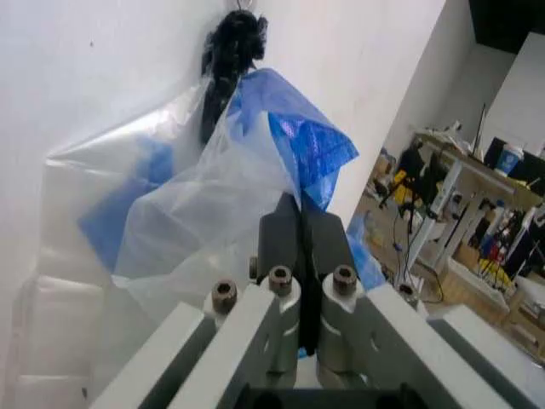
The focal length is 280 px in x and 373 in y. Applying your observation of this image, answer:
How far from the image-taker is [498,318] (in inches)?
76.63

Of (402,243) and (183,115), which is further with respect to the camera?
(402,243)

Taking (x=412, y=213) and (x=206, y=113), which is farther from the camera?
(x=412, y=213)

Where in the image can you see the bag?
[187, 212]

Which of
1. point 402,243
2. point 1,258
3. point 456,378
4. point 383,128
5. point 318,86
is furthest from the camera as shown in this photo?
point 402,243

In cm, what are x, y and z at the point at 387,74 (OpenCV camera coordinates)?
(24.0, -20.4, 57.1)

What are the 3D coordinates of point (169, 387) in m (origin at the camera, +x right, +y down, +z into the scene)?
(-0.023, 0.031, 0.062)

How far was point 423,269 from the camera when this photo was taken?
2232 millimetres

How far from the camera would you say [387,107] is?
0.629 metres

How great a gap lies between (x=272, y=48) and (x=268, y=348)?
1.090 feet

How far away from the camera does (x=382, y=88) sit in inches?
22.88

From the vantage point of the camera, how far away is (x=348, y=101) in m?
0.516

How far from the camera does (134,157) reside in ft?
0.889

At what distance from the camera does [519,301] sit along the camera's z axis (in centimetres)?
205.7

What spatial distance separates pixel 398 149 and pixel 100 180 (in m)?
4.603

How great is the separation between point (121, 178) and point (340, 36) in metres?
0.351

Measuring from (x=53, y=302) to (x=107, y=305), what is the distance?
0.154 feet

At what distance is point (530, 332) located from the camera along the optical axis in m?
2.019
